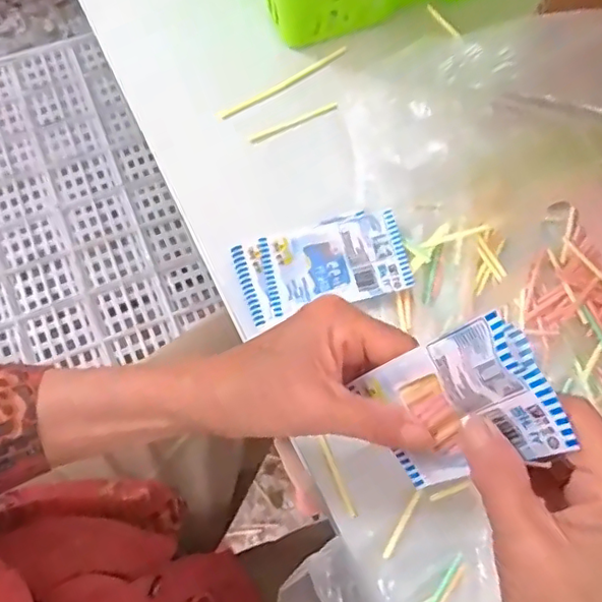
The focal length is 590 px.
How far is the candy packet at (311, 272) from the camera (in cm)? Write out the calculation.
Edges: (240, 289), (402, 242)
Physical size ~ 12.5 cm
Apparent size = sqrt((402 - 240)**2 + (289 - 242)**2) = 169 px
Depth = focal length * physical size / apparent size = 590 * 12.5 / 169 = 43.6 cm
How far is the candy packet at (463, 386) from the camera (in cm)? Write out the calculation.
Edges: (393, 453), (546, 377)
Physical size ~ 7.8 cm
Apparent size = sqrt((546 - 393)**2 + (453 - 377)**2) = 171 px
Depth = focal length * physical size / apparent size = 590 * 7.8 / 171 = 26.9 cm
